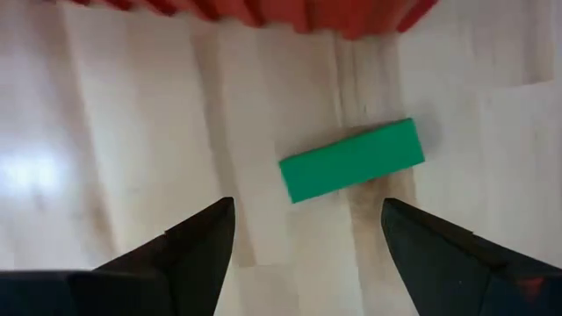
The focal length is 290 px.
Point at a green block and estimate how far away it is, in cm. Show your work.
Location: (381, 152)
Edge pixels: (286, 183), (418, 139)
Size in pixels = √((418 − 286)² + (183 − 139)²) = 139 px
Real size ≈ 8.8 cm
Distance from the camera = focal length × real size ÷ size in pixels = 290 × 8.8 ÷ 139 = 18.4 cm
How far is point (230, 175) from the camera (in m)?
0.208
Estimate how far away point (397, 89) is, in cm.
18.8
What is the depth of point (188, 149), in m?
0.208
